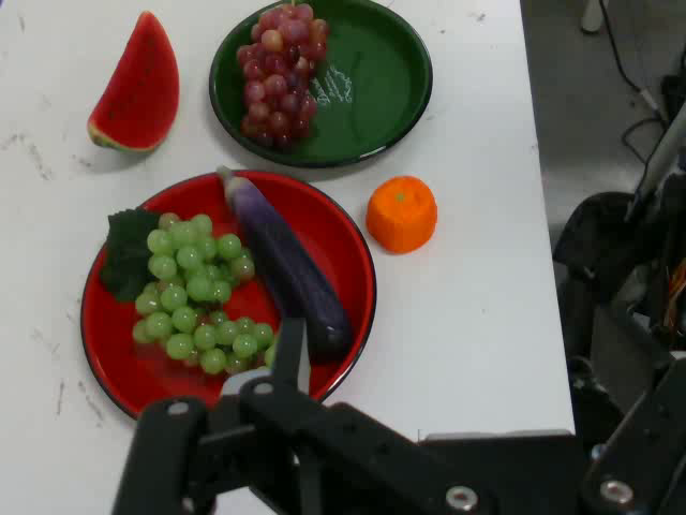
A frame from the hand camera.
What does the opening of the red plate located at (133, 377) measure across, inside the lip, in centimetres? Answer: 23.3cm.
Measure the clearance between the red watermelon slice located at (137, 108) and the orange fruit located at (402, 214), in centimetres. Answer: 21.8cm.
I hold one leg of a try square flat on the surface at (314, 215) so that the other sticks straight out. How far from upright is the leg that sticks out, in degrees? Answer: 55 deg.
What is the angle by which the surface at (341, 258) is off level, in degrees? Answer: 52 deg.
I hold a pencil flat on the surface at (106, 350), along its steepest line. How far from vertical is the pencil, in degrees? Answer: 30 deg.
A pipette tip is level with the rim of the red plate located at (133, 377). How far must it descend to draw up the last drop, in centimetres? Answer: 3.3cm.
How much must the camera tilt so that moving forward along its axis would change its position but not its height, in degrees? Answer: 63 deg.
